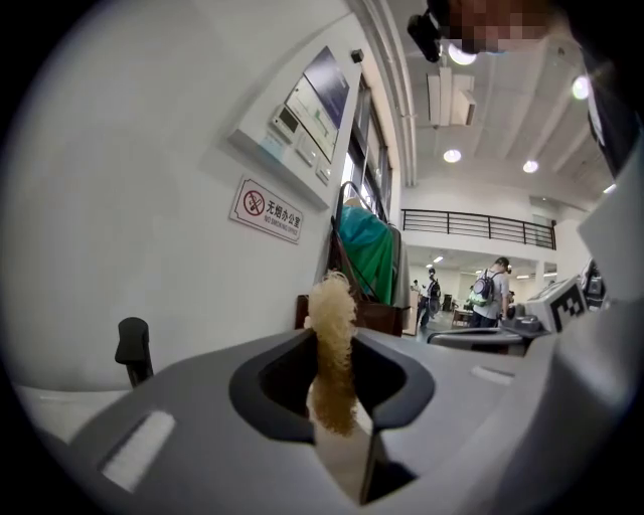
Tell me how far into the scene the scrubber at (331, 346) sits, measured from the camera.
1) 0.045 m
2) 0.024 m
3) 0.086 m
3
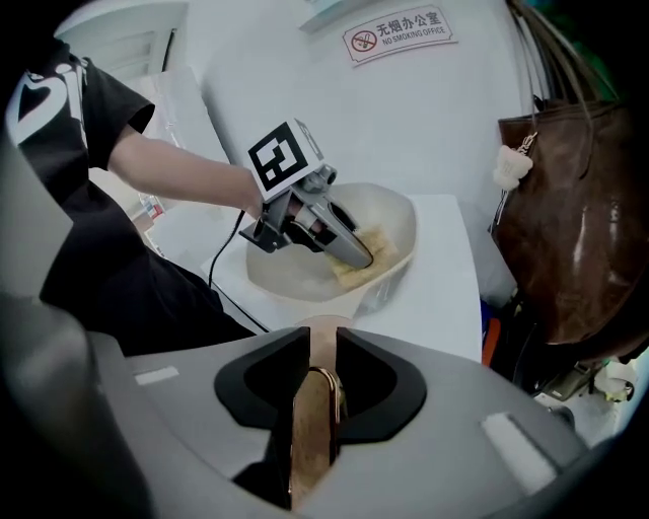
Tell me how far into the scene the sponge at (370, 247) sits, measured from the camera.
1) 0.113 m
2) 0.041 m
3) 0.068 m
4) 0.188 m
4
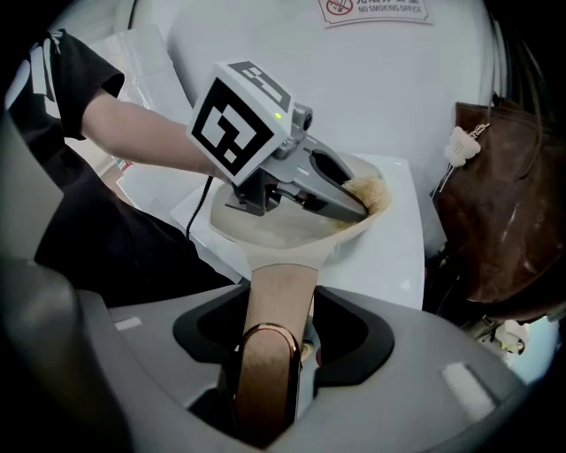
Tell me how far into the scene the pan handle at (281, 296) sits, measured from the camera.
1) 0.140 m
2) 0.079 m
2
